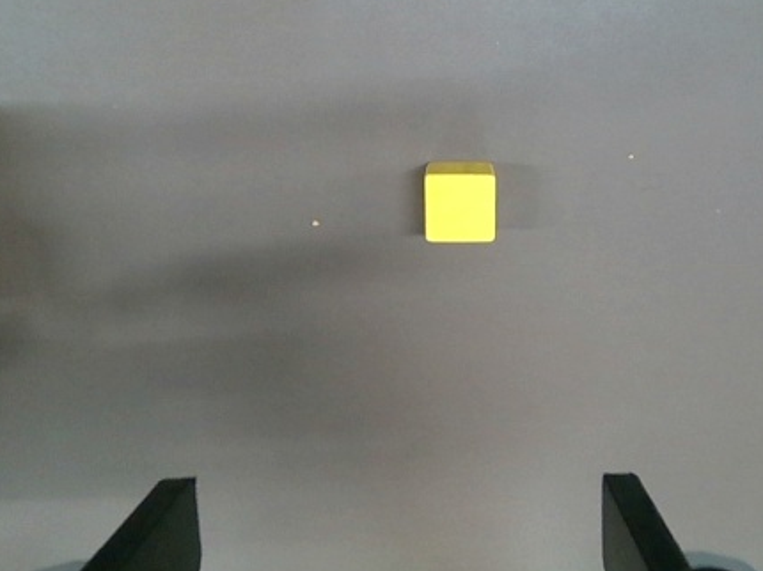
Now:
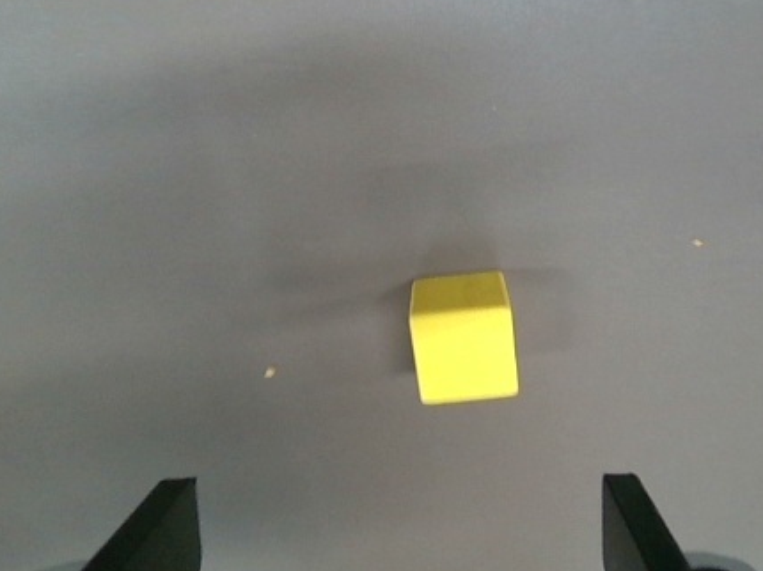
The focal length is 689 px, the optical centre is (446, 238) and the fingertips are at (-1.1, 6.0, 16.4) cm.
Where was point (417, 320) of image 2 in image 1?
[430, 177]
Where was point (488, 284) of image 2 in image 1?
[481, 166]
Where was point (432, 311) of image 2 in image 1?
[439, 173]
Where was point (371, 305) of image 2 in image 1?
[395, 178]
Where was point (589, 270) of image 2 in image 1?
[555, 168]
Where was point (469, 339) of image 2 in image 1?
[463, 193]
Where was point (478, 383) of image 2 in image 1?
[467, 230]
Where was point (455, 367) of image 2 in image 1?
[451, 216]
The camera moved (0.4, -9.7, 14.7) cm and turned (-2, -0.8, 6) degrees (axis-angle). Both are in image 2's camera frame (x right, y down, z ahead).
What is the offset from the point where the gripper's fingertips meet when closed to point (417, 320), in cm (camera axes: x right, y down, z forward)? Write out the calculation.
Match in image 1: (430, 177)
Lens distortion: small
With the camera's turn undone = (430, 177) rotated by (2, 0.8, -6) degrees = (432, 154)
Shift in y = 154 − 320 = -166 px
Pixels from centre = 154 − 238 = -84 px
Depth = (focal length × move down − pixels from centre × move ahead) / shift = (689 × (-9.7) − (-84) × 14.7) / (-166) = (-6683.3 − (-1234.8)) / (-166) = -5448.5 / (-166) = 32.8 cm
Right of the camera = (x − centre x) × depth / focal length = (417 − 446) × 32.8 / 689 = -1.4 cm
Down from the camera = (y − centre y) × depth / focal length = (320 − 238) × 32.8 / 689 = 3.9 cm
From the fingertips = (right, down, depth) − fingertips = (-1.4, 3.9, 32.8) − (-1.1, 6.0, 16.4) = (-0.3, -2.1, 16.4) cm
If I closed now, would that point be between the fingertips? no
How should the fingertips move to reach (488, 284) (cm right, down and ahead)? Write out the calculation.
Match in image 1: (481, 166)
Lens distortion: small
With the camera's turn undone = (481, 166) rotated by (2, 0.8, -6) degrees = (482, 138)
Shift in y = 138 − 284 = -146 px
Pixels from centre = 138 − 238 = -100 px
Depth = (focal length × move down − pixels from centre × move ahead) / shift = (689 × (-9.7) − (-100) × 14.7) / (-146) = (-6683.3 − (-1470)) / (-146) = -5213.3 / (-146) = 35.7 cm
Right of the camera = (x − centre x) × depth / focal length = (488 − 446) × 35.7 / 689 = 2.2 cm
Down from the camera = (y − centre y) × depth / focal length = (284 − 238) × 35.7 / 689 = 2.4 cm
From the fingertips = (right, down, depth) − fingertips = (2.2, 2.4, 35.7) − (-1.1, 6.0, 16.4) = (3.3, -3.6, 19.3) cm
If I closed now, would that point be between the fingertips? no
